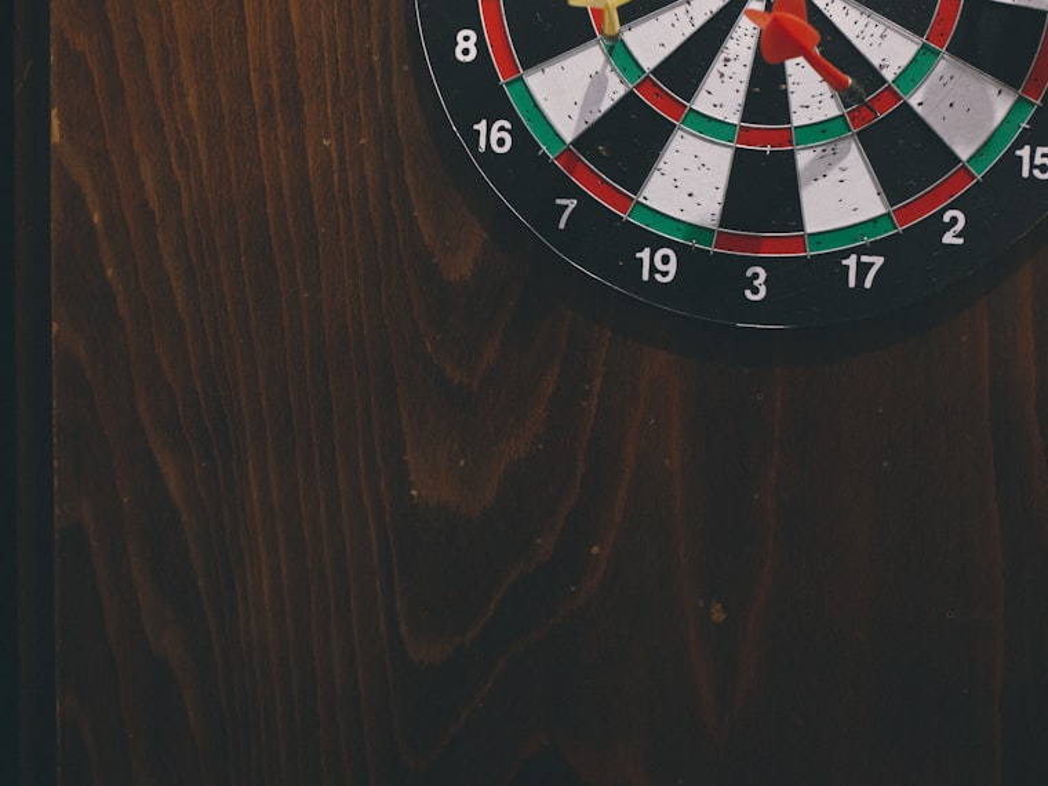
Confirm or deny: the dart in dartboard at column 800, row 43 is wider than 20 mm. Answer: yes
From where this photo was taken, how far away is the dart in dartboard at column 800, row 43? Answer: 1001 mm
